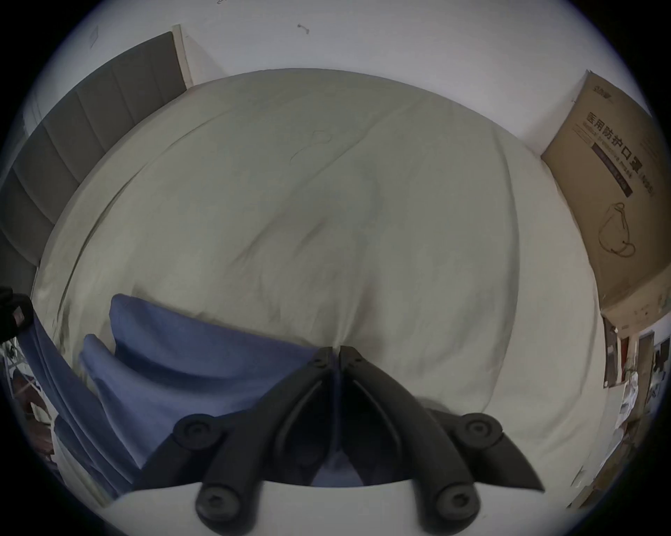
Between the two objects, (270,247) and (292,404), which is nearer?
(292,404)

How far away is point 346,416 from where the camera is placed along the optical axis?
0.261ft

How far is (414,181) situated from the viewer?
0.580ft

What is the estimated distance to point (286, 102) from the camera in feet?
0.846

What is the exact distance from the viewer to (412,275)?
13.3cm

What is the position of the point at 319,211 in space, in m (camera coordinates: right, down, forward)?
(-0.013, -0.044, 0.152)

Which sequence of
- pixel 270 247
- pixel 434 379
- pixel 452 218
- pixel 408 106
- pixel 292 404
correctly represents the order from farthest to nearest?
pixel 408 106 > pixel 452 218 > pixel 270 247 > pixel 434 379 > pixel 292 404

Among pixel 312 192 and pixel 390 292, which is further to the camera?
pixel 312 192

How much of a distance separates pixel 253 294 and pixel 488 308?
0.177 meters

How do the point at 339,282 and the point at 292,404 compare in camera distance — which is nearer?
the point at 292,404

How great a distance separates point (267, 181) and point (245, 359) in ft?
0.488

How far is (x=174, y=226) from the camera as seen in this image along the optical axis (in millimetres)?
141

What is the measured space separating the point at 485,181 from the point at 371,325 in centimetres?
24.5

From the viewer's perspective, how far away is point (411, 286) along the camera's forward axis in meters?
0.130

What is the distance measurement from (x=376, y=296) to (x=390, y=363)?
0.044 metres

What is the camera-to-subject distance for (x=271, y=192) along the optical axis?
0.159 m

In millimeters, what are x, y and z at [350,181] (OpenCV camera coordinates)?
(14, -79, 169)

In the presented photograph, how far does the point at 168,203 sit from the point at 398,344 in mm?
247

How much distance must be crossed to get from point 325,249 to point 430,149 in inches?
8.12

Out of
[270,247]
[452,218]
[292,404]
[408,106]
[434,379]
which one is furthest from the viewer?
[408,106]

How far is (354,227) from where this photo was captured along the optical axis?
0.483 ft

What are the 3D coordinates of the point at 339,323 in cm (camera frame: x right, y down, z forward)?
(0.3, 3.4, 11.8)

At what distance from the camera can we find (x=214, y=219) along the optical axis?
145mm
